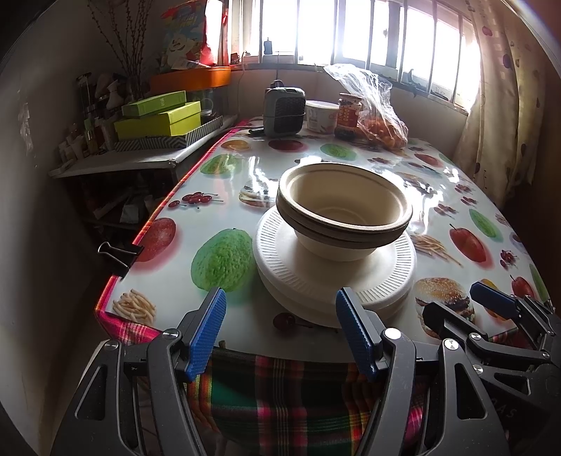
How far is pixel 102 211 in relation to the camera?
2.241ft

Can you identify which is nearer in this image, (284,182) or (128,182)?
(284,182)

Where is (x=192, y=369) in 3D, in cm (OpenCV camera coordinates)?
(-3.2, 5.2, 6.2)

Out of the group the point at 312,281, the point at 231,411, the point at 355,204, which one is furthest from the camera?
the point at 355,204

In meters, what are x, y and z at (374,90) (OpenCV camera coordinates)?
(0.295, -0.438, 0.535)

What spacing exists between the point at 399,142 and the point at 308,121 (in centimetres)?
28.6

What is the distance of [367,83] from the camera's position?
0.523m

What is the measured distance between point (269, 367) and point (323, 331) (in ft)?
0.184

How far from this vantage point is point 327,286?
0.181 m

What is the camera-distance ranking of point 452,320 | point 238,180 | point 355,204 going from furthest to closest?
point 238,180 → point 355,204 → point 452,320

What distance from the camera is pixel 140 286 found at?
0.632ft

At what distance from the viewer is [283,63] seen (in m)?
0.668

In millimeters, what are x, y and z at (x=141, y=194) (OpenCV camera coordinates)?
(-543, -135, 710)

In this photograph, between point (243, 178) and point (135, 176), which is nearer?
point (243, 178)

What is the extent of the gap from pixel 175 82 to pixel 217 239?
67.1cm

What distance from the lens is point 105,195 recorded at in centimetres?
73.6

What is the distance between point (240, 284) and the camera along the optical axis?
0.204 m

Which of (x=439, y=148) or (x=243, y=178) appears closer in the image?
(x=243, y=178)

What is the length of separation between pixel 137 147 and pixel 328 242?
654 millimetres

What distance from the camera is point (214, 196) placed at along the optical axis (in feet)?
1.044

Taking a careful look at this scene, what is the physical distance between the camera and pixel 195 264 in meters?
0.221

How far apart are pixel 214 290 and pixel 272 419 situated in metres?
0.119

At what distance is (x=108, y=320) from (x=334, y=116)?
0.672 metres
